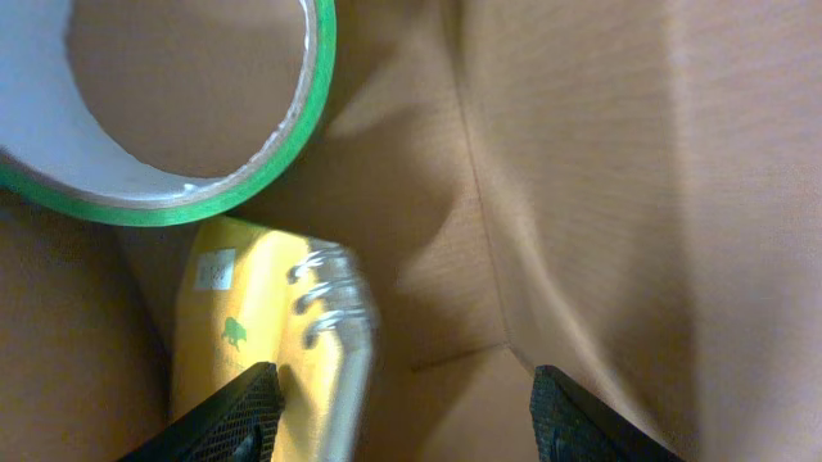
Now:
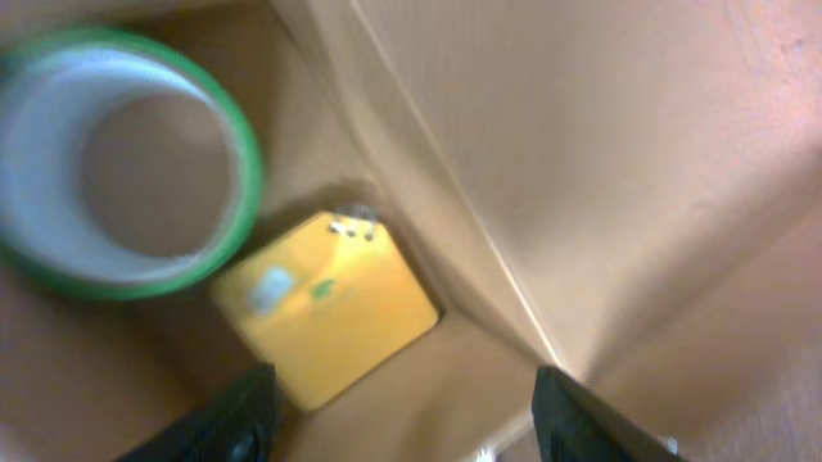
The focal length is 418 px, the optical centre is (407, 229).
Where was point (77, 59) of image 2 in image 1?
out of view
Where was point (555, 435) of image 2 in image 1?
on the gripper
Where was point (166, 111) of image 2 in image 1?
out of view
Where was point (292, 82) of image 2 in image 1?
out of view
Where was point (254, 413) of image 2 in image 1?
on the gripper
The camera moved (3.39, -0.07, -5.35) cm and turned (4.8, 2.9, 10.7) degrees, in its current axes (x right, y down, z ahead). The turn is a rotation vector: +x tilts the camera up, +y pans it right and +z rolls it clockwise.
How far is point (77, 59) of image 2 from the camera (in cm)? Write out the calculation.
In image 1: out of view, so can't triangulate
Depth ~ 13.7 cm
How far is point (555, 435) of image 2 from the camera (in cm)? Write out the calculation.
In image 1: it moves with the camera, so can't triangulate
Depth ~ 8.2 cm
